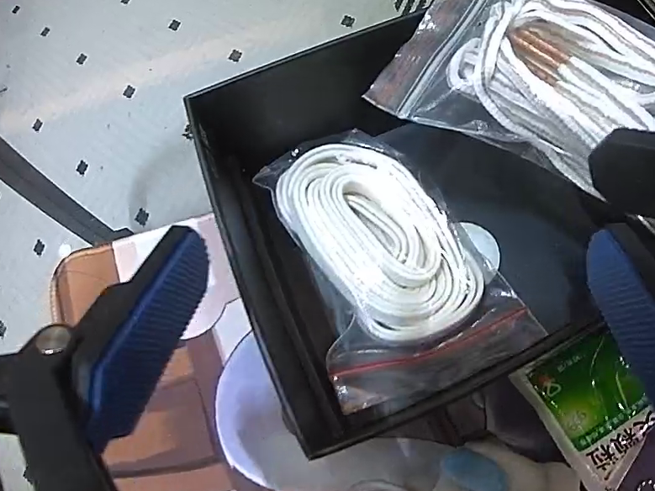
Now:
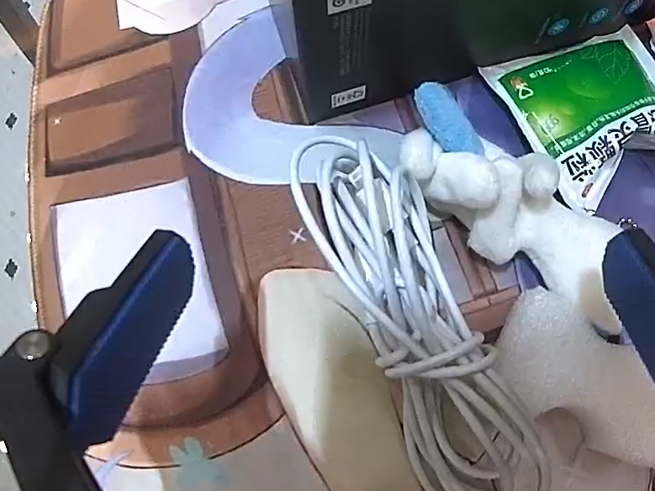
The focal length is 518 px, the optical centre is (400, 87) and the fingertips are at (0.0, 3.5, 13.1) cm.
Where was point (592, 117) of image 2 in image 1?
[619, 406]
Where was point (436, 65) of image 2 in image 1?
[461, 375]
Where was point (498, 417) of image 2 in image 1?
out of view
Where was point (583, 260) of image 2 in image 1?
out of view
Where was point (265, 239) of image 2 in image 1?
out of view
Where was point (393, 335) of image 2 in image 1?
out of view
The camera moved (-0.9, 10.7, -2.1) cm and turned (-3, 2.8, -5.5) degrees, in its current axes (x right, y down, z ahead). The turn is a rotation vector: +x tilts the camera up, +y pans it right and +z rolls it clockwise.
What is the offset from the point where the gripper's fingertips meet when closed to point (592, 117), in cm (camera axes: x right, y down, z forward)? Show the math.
Match in image 1: (619, 406)
Lens distortion: too large to triangulate
Depth: about 18.4 cm
Right of the camera: about 7.2 cm
Down from the camera: about 1.1 cm
From the fingertips = (right, down, depth) - fingertips = (7.2, 1.1, 18.4) - (0.0, 3.5, 13.1) = (7.2, -2.4, 5.3) cm
Between the fingers? no
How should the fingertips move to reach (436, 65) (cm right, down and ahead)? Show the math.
Match in image 1: (461, 375)
Lens distortion: too large to triangulate
Depth: about 18.4 cm
Right of the camera = (x - centre x) * depth / focal length = (436 - 400) * 18.4 / 518 = 1.3 cm
Down from the camera = (y - centre y) * depth / focal length = (65 - 87) * 18.4 / 518 = -0.8 cm
From the fingertips = (right, down, depth) - fingertips = (1.3, -0.8, 18.4) - (0.0, 3.5, 13.1) = (1.3, -4.3, 5.3) cm
Between the fingers? no
